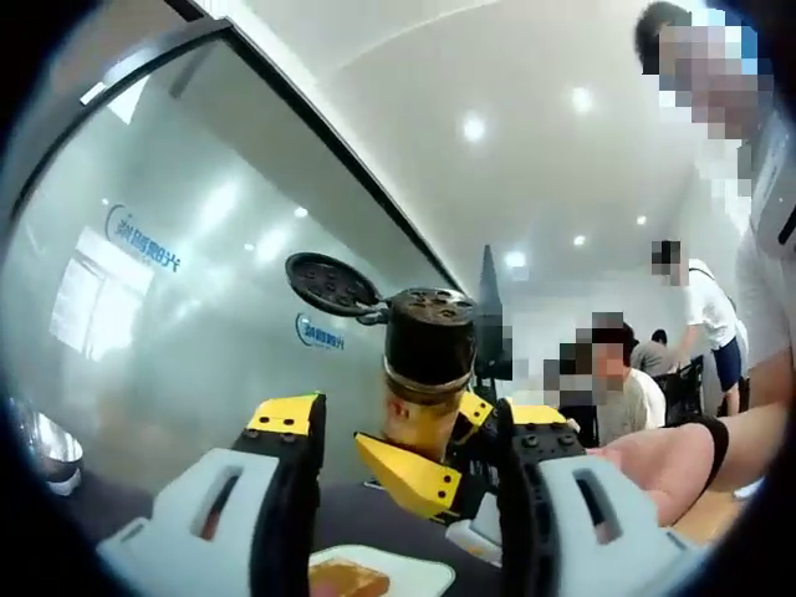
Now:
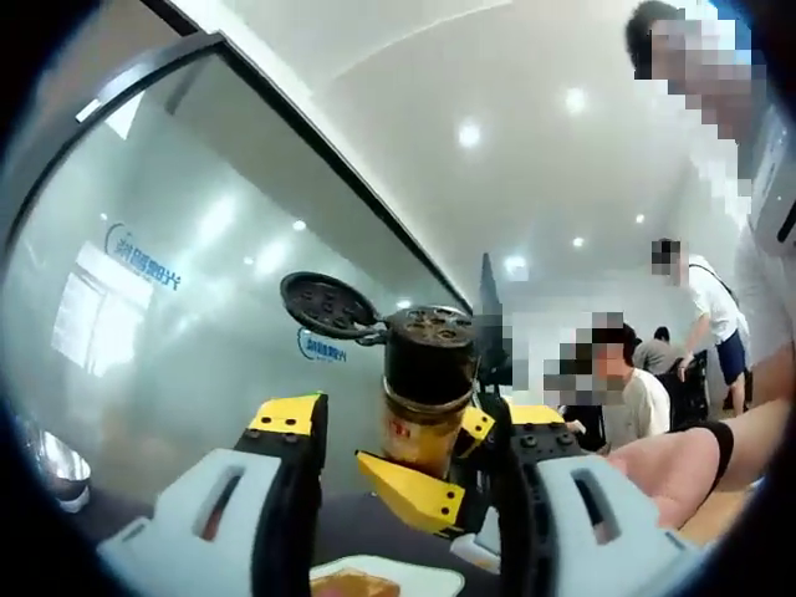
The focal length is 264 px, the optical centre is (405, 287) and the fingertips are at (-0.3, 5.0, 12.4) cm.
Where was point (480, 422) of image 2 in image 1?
[478, 408]
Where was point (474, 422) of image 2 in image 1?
[472, 408]
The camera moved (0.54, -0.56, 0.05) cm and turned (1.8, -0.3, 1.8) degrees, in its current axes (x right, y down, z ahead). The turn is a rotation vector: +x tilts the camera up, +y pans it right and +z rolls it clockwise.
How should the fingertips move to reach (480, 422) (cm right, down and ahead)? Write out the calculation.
In image 1: (478, 408)
Lens distortion: too large to triangulate
Depth by eye ≈ 13.5 cm
Right of the camera ≈ 4.4 cm
Down from the camera ≈ 7.9 cm
From the fingertips = (right, down, depth) - fingertips = (4.4, 7.9, 13.5) - (-0.3, 5.0, 12.4) = (4.7, 2.9, 1.1) cm
Would the fingertips close on that exact spot? no
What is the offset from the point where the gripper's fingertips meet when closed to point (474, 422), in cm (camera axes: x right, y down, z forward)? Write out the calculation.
In image 1: (472, 408)
Lens distortion: too large to triangulate
Depth by eye ≈ 13.5 cm
Right of the camera ≈ 4.0 cm
Down from the camera ≈ 7.9 cm
From the fingertips = (right, down, depth) - fingertips = (4.0, 7.9, 13.5) - (-0.3, 5.0, 12.4) = (4.3, 2.9, 1.1) cm
Would the fingertips close on that exact spot? no
